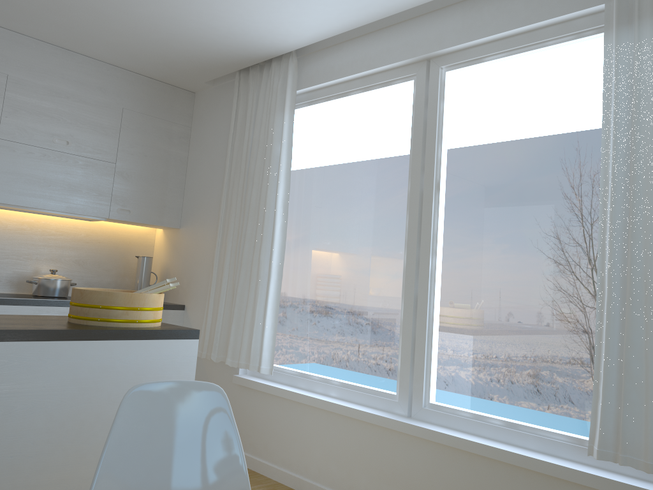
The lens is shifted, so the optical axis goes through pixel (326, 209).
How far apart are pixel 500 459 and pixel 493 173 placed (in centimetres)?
130

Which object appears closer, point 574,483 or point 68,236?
point 574,483

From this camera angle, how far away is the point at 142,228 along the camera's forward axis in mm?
4785

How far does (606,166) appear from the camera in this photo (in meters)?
2.30

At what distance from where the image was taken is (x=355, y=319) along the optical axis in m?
3.27

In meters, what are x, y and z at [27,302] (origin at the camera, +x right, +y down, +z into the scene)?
(-1.90, 0.59, 3.58)

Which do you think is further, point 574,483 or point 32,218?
point 32,218

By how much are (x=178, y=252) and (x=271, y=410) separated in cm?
163

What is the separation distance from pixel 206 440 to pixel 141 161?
10.8ft

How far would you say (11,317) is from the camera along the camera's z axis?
231 cm

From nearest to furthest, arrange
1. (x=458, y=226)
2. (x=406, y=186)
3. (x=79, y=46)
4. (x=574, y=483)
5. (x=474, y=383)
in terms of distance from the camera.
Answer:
(x=574, y=483) < (x=474, y=383) < (x=458, y=226) < (x=406, y=186) < (x=79, y=46)

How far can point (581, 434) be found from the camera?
2323 mm

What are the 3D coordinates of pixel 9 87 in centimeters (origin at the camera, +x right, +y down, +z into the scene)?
(-210, -81, 374)

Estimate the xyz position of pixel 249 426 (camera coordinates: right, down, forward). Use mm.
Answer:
(-495, 1398, 3635)

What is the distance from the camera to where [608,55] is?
237 centimetres

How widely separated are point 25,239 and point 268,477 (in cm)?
243

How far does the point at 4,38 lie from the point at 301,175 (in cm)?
216

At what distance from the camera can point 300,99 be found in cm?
387

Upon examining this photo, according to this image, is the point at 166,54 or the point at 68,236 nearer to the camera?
the point at 166,54

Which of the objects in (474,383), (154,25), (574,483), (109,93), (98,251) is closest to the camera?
(574,483)

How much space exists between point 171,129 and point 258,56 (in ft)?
3.71

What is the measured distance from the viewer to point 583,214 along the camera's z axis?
2.45 metres

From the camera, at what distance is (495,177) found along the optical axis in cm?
277
